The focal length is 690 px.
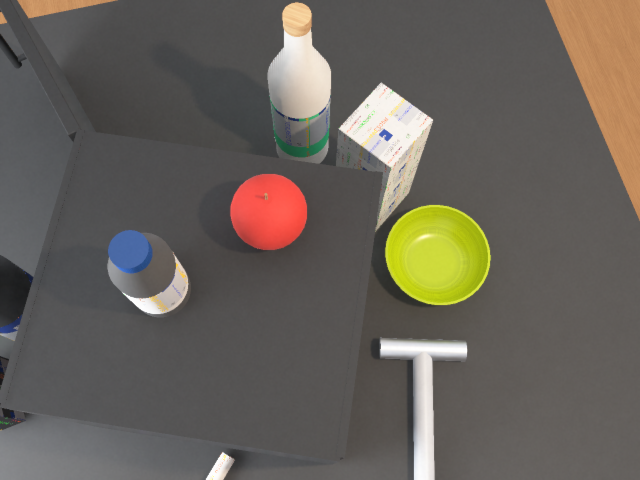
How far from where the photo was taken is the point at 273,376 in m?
0.599

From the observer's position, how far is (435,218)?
939 mm

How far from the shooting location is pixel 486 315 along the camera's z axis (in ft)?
3.009

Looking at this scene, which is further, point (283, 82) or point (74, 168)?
point (283, 82)

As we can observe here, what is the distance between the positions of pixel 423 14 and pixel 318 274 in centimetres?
60.5

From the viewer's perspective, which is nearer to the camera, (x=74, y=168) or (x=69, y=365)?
(x=69, y=365)

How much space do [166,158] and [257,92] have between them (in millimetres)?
389

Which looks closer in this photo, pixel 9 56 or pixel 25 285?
pixel 25 285

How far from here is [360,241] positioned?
0.639 metres

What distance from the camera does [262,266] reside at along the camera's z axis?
0.630 metres

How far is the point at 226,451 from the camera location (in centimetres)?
86.0

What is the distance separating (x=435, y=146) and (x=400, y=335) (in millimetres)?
283

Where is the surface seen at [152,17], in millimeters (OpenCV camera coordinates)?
(-259, -344, 1063)

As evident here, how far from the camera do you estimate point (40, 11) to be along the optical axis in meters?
1.919

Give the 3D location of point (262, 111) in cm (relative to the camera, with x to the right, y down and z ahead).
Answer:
(-8.5, -18.9, 101.2)

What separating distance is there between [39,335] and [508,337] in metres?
0.582

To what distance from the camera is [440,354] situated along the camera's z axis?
87.6 centimetres
